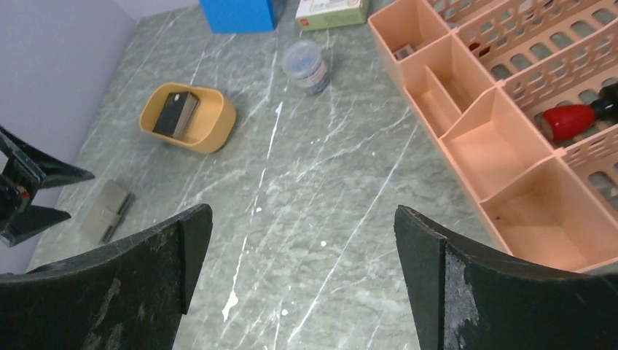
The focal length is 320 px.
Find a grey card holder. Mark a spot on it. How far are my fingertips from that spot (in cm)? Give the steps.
Where the fingertips would meet: at (302, 213), depth ~ 14.9 cm
Grey card holder: at (108, 209), depth ~ 56.0 cm
Ahead = object depth - fingertip depth = 56.0 - 14.9 = 41.1 cm
Right of the fingertips ~ -36.3 cm
Down from the fingertips ~ 4.6 cm
Straight-line distance = sqrt(ahead**2 + right**2 + down**2) = sqrt(41.1**2 + (-36.3)**2 + 4.6**2) = 55.0 cm
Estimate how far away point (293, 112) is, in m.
0.490
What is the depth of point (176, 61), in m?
0.670
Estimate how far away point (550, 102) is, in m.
0.343
